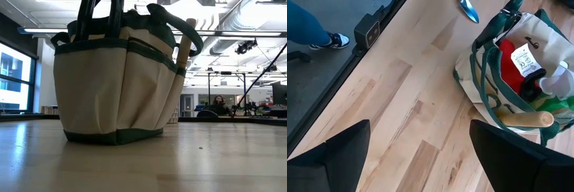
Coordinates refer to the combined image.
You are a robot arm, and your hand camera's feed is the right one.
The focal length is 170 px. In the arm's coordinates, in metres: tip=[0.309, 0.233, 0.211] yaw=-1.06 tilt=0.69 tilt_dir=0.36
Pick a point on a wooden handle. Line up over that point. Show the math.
Wooden handle: at (525, 119)
Going straight down, the gripper lands at: (398, 143)
Gap right in the picture: about 0.146 m
Gap up in the picture: about 0.023 m
Picture right, in the arm's axes = (cos(yaw), sin(yaw)) = (cos(-1.06), sin(-1.06)) = (0.489, -0.872)
Picture up, in the arm's axes = (-sin(yaw), cos(yaw)) = (0.872, 0.489)
Move = gap right * picture right + gap up * picture up = 0.146 * (0.489, -0.872) + 0.023 * (0.872, 0.489) = (0.091, -0.116) m
New position = tip + move = (0.309, 0.233) + (0.091, -0.116) = (0.400, 0.117) m
Length of the move = sqrt(0.091^2 + (-0.116)^2) = 0.147 m
Lined up before the move (within 0.02 m)? 0.147 >= 0.02, so no
